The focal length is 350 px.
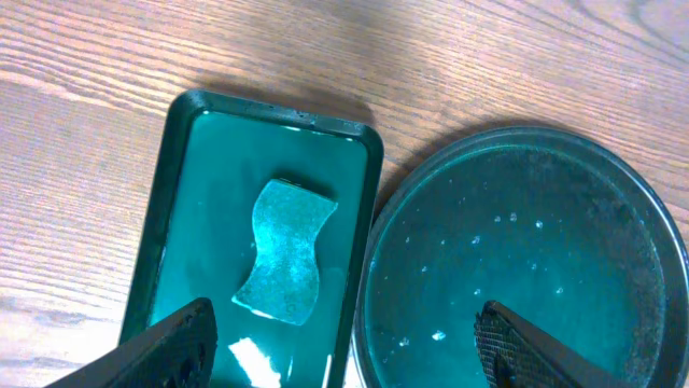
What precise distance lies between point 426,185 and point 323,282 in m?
0.140

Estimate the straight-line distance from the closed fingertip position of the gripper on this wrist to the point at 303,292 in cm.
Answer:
23.2

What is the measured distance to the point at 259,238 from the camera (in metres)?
0.313

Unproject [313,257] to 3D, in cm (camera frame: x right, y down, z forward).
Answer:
(-3.1, 5.7, 31.9)

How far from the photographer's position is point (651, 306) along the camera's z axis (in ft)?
1.226

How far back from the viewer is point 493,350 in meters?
0.088

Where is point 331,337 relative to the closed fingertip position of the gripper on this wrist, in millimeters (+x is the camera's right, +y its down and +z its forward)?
(-15, 104, 240)

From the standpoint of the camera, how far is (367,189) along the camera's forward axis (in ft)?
1.125

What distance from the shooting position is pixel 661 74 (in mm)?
402

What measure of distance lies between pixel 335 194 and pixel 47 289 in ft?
0.897

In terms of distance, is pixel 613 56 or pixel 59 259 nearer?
pixel 59 259

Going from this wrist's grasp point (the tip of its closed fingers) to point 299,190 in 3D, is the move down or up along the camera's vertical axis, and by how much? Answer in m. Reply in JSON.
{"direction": "up", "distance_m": 0.038}

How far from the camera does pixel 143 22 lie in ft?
1.098

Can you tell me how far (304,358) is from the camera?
1.085 ft

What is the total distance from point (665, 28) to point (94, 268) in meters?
0.666

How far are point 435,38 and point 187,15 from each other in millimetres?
252

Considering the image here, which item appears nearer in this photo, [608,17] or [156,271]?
[156,271]

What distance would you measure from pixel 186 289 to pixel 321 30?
28.4 centimetres

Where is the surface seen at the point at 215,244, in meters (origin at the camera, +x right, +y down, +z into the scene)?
(-0.124, 0.046, 0.328)

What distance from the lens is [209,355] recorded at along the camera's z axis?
92 mm

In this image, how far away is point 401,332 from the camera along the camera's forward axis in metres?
0.341

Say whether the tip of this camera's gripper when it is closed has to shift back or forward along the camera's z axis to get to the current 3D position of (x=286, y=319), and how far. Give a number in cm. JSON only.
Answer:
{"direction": "forward", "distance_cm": 22.2}

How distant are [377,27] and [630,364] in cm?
44.5

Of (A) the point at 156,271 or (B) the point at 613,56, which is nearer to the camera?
(A) the point at 156,271

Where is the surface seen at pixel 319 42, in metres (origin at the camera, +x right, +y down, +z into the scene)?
(-0.029, -0.155, 0.355)
